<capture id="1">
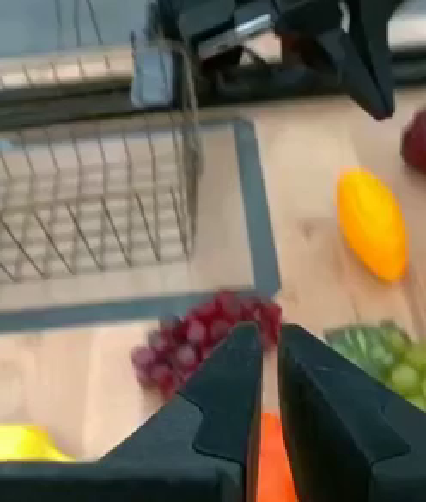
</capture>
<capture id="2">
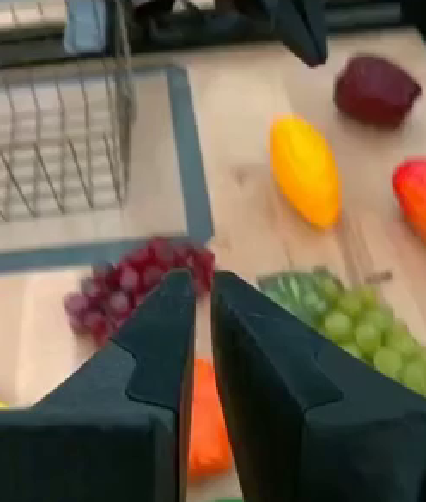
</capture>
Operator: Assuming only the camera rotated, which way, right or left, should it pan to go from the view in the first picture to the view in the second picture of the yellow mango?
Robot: Right.
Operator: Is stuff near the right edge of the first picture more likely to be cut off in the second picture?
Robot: No.
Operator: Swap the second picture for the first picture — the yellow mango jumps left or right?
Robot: Right.
